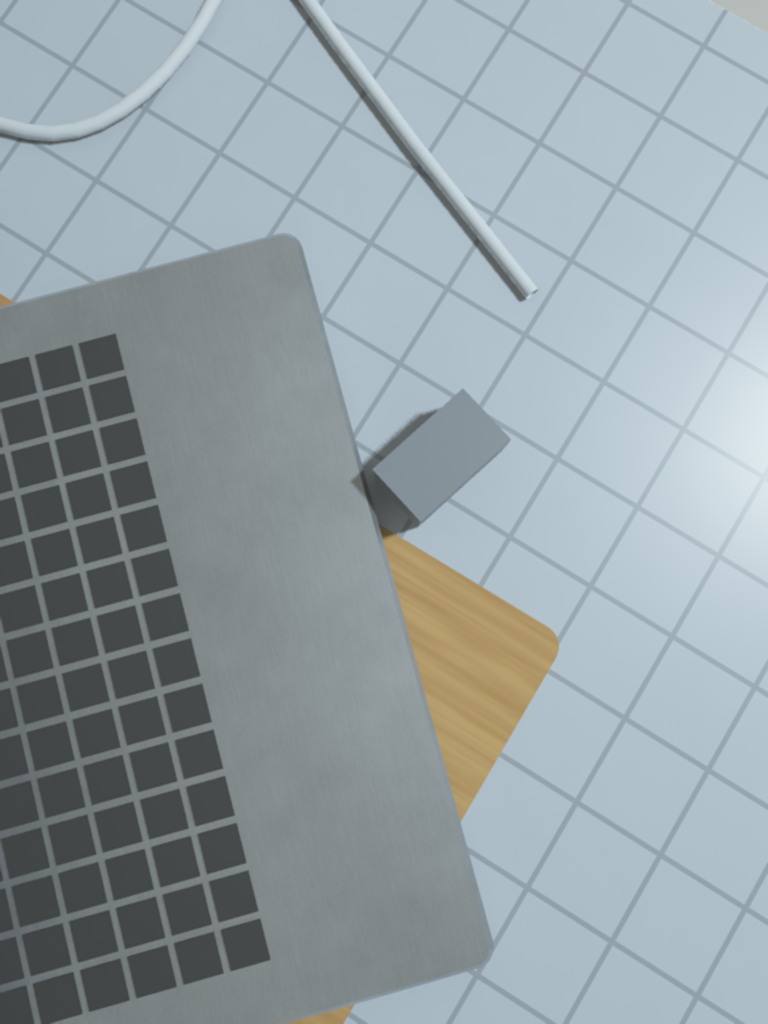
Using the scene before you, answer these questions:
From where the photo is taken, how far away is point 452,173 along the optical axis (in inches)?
14.87

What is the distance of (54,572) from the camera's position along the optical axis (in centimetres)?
34.6

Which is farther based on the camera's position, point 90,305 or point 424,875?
point 90,305

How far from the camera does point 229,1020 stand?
32.7cm

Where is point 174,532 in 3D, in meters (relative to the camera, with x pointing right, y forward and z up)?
(-0.087, 0.348, -0.009)

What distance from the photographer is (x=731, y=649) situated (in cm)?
35.5

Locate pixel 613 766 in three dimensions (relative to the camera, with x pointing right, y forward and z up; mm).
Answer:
(96, 350, -106)

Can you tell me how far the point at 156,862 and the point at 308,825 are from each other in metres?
0.062

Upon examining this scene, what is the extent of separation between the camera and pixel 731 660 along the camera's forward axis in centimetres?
35.5

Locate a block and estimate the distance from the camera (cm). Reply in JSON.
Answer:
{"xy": [440, 457], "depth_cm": 33.7}

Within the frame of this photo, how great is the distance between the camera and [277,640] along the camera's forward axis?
343mm

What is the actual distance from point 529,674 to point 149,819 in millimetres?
166

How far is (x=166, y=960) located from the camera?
32.9cm

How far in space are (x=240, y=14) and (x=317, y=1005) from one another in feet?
1.407

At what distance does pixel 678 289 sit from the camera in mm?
372

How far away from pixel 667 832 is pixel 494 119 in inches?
12.62
